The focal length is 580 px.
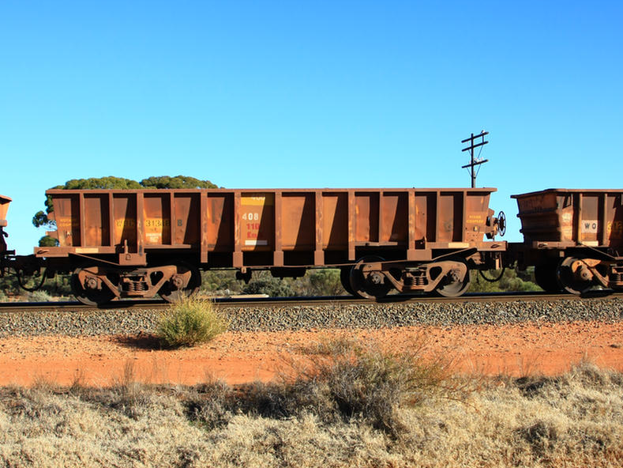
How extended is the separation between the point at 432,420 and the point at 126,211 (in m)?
9.95

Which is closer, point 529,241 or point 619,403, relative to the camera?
point 619,403

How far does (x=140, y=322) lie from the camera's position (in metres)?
11.7

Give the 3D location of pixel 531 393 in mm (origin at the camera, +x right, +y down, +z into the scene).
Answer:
(2656, 1919, 6877)

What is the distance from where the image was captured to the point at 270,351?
32.2ft

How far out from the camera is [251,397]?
686 cm

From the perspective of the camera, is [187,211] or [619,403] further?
[187,211]

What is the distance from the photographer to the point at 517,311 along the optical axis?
40.5 feet

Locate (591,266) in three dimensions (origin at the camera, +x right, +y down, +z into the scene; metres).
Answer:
(6.97, 0.80, 14.18)

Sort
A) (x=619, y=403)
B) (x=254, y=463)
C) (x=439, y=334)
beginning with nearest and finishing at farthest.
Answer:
(x=254, y=463) < (x=619, y=403) < (x=439, y=334)

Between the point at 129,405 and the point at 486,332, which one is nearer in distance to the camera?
the point at 129,405

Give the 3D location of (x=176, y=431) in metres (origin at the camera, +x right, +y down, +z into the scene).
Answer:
(-1.37, 2.00, 5.93)

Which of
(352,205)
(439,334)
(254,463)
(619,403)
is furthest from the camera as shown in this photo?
(352,205)

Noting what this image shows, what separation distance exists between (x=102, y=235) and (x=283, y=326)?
503cm

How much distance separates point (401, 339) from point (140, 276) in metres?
6.32

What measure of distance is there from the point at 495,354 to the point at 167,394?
5.29 meters

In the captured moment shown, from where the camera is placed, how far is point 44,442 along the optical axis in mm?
5418

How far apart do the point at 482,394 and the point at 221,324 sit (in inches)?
220

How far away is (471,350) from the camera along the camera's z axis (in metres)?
9.64

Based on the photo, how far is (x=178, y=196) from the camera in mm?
13778

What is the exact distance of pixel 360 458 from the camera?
511cm

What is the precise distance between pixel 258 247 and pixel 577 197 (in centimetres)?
792

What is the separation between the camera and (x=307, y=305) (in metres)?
12.7
